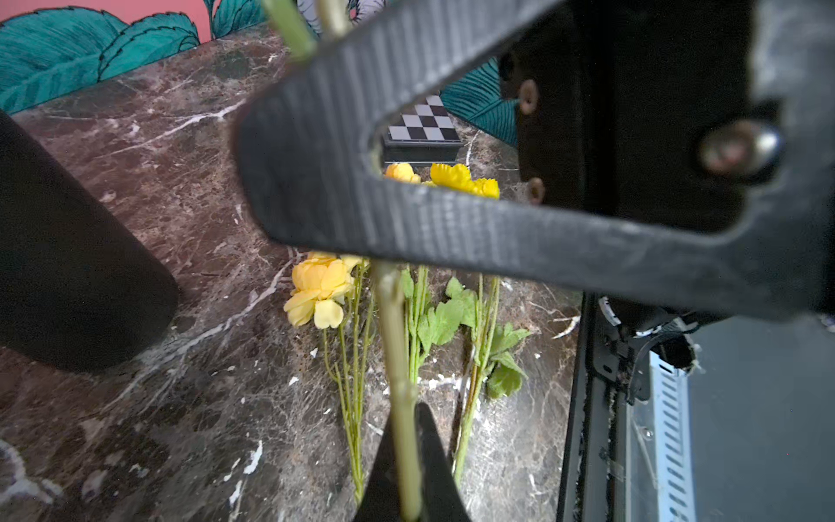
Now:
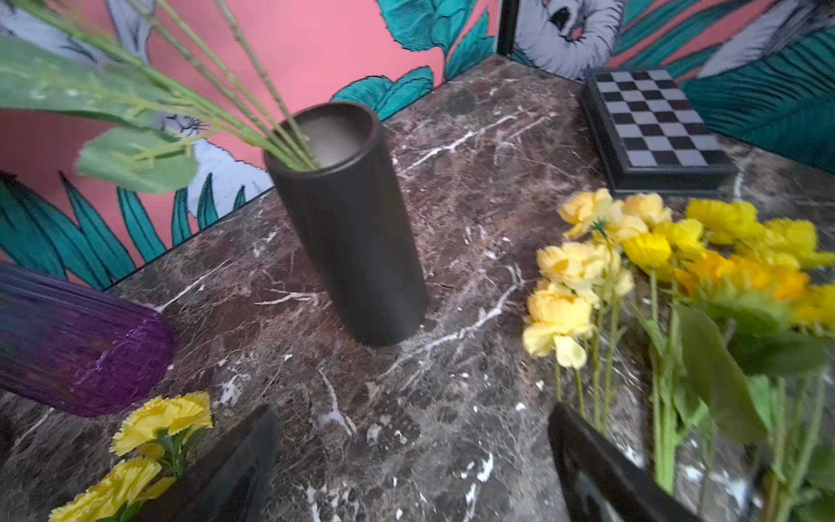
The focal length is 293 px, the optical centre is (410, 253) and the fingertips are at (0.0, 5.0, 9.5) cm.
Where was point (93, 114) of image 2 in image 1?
out of view
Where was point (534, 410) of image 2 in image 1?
[307, 379]
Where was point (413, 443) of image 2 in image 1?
[158, 470]
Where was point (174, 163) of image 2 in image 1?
out of view
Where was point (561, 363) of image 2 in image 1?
[320, 326]
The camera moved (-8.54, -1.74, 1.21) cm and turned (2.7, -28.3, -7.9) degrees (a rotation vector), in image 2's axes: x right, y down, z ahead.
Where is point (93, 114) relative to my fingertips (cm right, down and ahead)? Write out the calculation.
Match in image 1: out of view, so can't triangulate
Estimated depth ≈ 11.3 cm
Right of the camera ≈ -12.3 cm
Down from the camera ≈ -5.0 cm
Offset = (right, down, depth) - fingertips = (-12.3, -5.0, 11.3) - (0.0, 5.0, 9.5) = (-12.3, -10.0, 1.8) cm
Would closing now pinch that exact spot? no
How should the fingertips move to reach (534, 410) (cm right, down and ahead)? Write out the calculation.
Match in image 1: (307, 379)
Lens distortion: small
With the camera's turn undone = (307, 379) rotated by (-2.7, 28.3, 7.9) degrees = (438, 383)
Parallax in x = 438 - 534 = -96 px
Pixels from centre = 438 - 410 = 28 px
Depth = (focal length · move right - pixels from centre · move ahead) / parallax = (293 · (-8.54) - 28 · 1.21) / (-96) = (-2502.22 - 33.88) / (-96) = -2536.1 / (-96) = 26.4 cm
Right of the camera ≈ 11.2 cm
Down from the camera ≈ 13.3 cm
Offset = (right, down, depth) - fingertips = (11.2, 13.3, 26.4) - (0.0, 5.0, 9.5) = (11.2, 8.3, 16.9) cm
Would closing now pinch that exact spot? no
